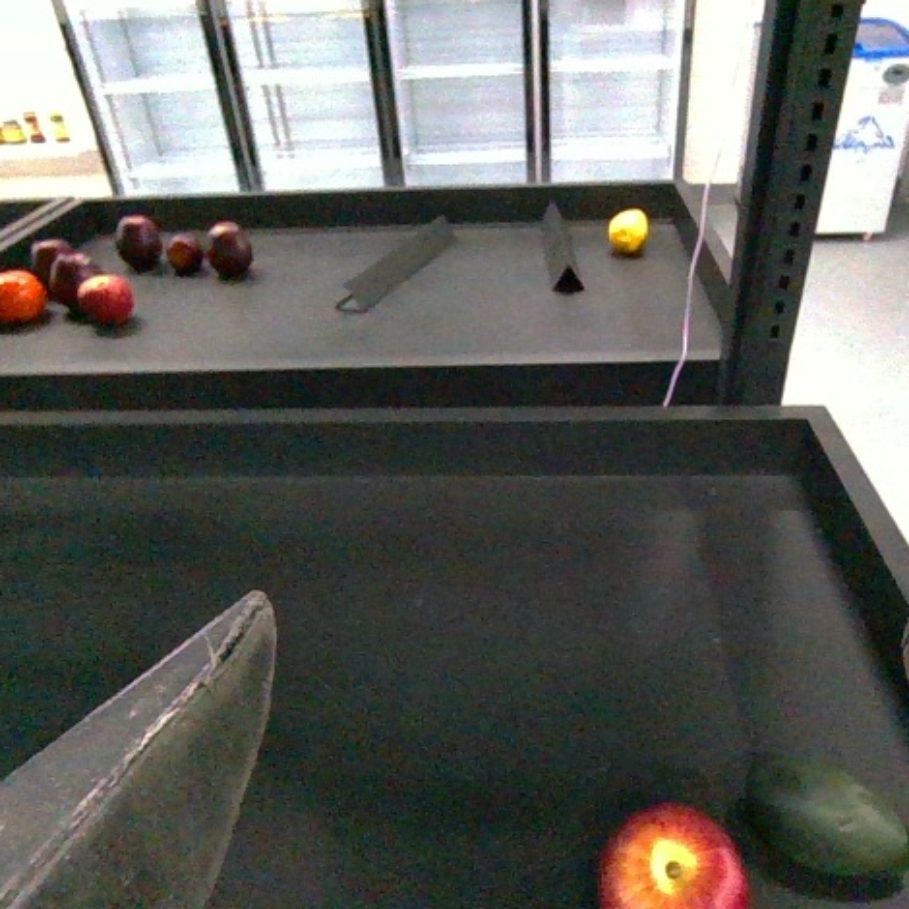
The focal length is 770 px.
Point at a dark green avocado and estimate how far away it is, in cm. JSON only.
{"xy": [834, 819], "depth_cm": 44.6}
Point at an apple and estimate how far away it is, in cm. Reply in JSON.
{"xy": [675, 861], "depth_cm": 40.6}
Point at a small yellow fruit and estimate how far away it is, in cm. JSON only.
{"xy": [627, 231], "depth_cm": 131.9}
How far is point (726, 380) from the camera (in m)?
0.813
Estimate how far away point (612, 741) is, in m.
0.545
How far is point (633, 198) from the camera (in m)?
1.474
